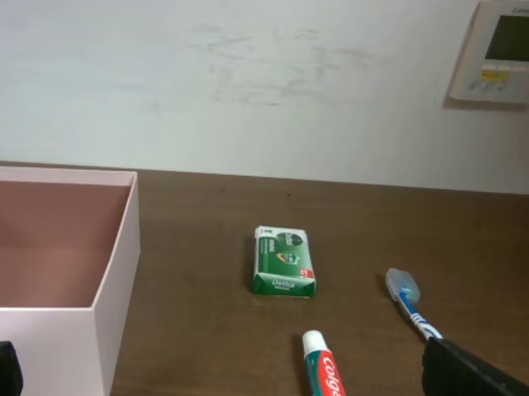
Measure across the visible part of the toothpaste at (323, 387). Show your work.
Actual size: about 2.1 cm
Edges: (312, 391), (341, 383)
Size in pixels = sqrt((341 - 312)^2 + (391 - 383)^2) = 30 px
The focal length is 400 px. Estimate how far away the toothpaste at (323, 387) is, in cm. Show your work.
Depth = focal length * actual size / size in pixels = 400 * 2.1 / 30 = 28.0 cm
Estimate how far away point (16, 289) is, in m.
0.365
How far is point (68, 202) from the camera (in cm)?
39.1
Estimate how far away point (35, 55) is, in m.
0.551
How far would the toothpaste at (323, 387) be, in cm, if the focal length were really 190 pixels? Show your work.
Depth = focal length * actual size / size in pixels = 190 * 2.1 / 30 = 13.3 cm
